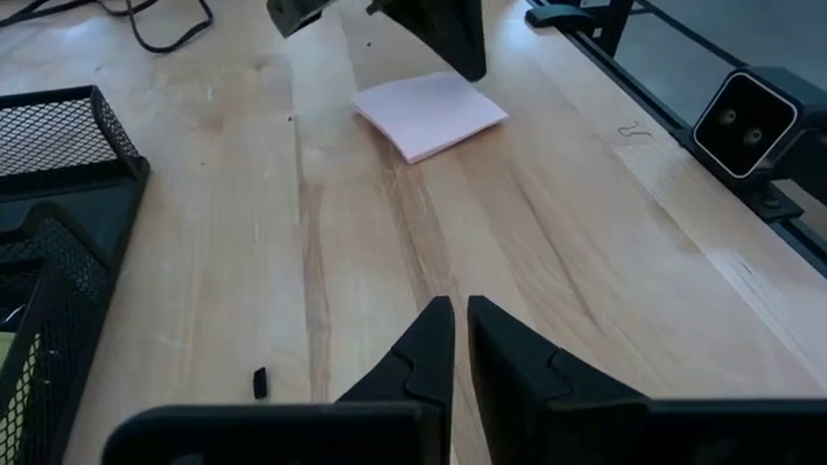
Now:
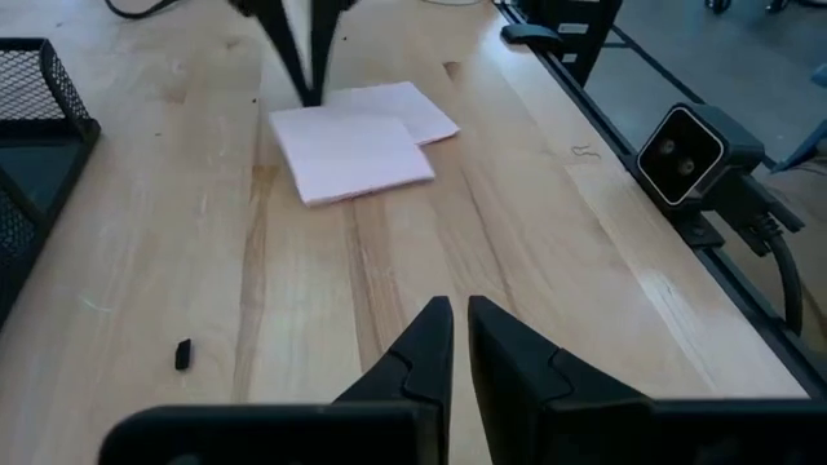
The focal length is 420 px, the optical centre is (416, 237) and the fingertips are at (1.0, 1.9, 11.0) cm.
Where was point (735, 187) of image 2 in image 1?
[816, 152]
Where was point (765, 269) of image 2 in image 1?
out of view
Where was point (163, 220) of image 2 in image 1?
[220, 250]
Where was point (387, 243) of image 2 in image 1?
[443, 249]
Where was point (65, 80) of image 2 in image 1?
[114, 123]
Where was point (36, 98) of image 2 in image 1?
[90, 143]
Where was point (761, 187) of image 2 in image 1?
out of view
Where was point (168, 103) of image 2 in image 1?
[208, 132]
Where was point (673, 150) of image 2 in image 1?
[735, 119]
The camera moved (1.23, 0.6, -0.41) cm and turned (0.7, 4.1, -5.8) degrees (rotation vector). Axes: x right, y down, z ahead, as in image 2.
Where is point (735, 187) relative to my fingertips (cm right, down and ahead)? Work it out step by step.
Same point in image 1: (816, 152)
Lens distortion: small
Without the rotation = (816, 152) rotated by (-0.7, -4.1, 5.8) degrees = (767, 199)
Parallax in x = 767 - 735 = 32 px
Pixels from centre = 767 - 416 = 351 px
Depth = (focal length * move right - pixels from centre * move ahead) / parallax = (420 * 1.23 - 351 * (-0.41)) / 32 = (516.6 - (-143.91)) / 32 = 660.51 / 32 = 20.6 cm
Right of the camera: about 15.9 cm
Down from the camera: about -2.5 cm
Offset = (right, down, depth) - fingertips = (15.9, -2.5, 20.6) - (1.0, 1.9, 11.0) = (14.9, -4.4, 9.6) cm
Between the fingers? no
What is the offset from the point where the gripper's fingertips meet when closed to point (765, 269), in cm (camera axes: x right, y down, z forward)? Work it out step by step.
Same point in image 1: out of view, so can't triangulate
Estimated depth: about 21.0 cm
Right of the camera: about 17.7 cm
Down from the camera: about 1.6 cm
Offset = (right, down, depth) - fingertips = (17.7, 1.6, 21.0) - (1.0, 1.9, 11.0) = (16.7, -0.3, 10.0) cm
Between the fingers? no
